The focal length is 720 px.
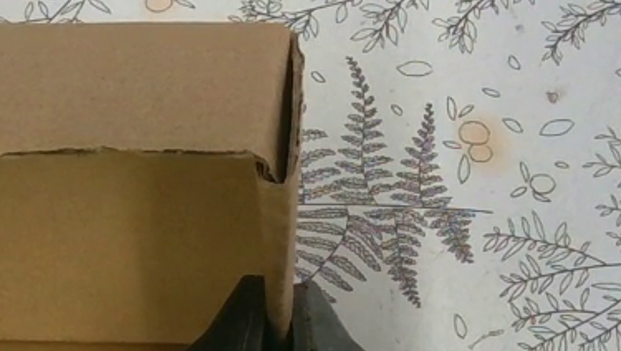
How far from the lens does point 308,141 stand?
21.1cm

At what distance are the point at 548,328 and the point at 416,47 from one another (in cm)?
9.2

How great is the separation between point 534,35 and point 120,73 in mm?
151

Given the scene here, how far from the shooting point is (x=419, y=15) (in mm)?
229

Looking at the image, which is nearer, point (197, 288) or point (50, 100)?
point (50, 100)

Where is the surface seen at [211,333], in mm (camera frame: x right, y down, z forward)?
(-16, 25, 110)

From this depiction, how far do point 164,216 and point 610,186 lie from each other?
129mm

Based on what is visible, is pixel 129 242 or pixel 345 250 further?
pixel 345 250

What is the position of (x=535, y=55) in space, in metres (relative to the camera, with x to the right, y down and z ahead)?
(0.069, -0.037, 0.224)

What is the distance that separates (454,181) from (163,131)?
0.123 metres

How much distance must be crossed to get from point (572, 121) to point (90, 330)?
0.149 metres

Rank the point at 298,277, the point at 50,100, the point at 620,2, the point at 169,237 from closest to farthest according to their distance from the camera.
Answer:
1. the point at 50,100
2. the point at 169,237
3. the point at 298,277
4. the point at 620,2

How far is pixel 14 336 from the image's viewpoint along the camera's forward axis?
17.5cm

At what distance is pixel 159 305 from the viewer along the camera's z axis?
17.1 cm

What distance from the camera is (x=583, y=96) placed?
21.9 centimetres

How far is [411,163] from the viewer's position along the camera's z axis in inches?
8.25

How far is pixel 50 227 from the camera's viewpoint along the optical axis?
159 millimetres

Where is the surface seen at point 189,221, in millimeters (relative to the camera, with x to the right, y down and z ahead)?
(-27, 10, 158)

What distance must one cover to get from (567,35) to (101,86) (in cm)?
16.3

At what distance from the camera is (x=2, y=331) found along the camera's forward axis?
0.174 meters

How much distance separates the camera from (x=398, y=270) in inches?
7.76

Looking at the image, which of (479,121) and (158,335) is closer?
(158,335)

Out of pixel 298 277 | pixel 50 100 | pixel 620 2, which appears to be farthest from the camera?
pixel 620 2
